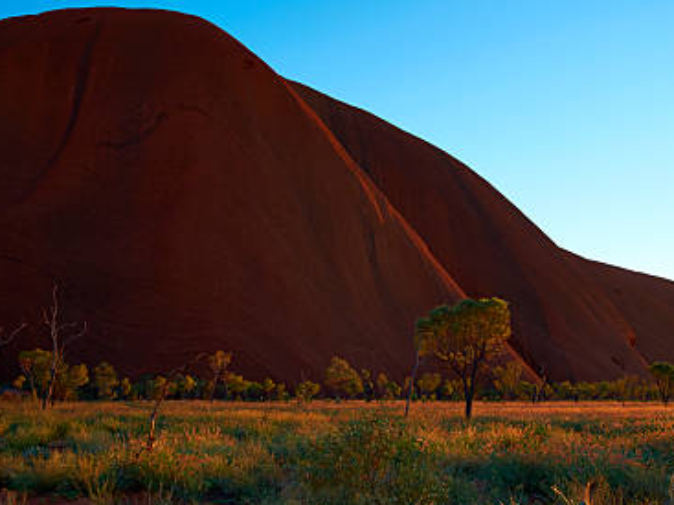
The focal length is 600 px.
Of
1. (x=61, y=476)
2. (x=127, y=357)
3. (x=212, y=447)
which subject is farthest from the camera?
(x=127, y=357)

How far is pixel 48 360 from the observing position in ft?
155

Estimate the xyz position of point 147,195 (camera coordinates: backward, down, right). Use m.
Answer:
(-72.84, -6.90, -23.02)

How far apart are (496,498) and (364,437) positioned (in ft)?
7.01

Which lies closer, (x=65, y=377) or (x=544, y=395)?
(x=65, y=377)

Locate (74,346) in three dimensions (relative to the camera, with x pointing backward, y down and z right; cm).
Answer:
(-5830, 915, -2560)

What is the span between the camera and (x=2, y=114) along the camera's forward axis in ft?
257

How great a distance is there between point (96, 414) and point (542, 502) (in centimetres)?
2253

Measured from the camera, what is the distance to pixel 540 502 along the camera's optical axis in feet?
27.7

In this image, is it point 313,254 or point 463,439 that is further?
point 313,254

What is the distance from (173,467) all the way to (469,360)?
98.2 ft

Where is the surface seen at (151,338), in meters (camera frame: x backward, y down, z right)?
(-60.89, 8.80, -18.88)

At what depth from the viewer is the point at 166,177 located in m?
74.9

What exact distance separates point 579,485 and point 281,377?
55334mm

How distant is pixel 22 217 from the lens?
66281mm

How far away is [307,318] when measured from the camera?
69.7 metres

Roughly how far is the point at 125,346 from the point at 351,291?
2884 cm

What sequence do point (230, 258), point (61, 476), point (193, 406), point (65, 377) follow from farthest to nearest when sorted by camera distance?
point (230, 258)
point (65, 377)
point (193, 406)
point (61, 476)

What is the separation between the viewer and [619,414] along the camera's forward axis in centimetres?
3231

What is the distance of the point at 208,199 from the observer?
74.5 metres

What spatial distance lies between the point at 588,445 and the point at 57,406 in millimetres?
30860

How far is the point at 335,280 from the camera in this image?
76.6 m

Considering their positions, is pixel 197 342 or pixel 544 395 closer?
pixel 197 342
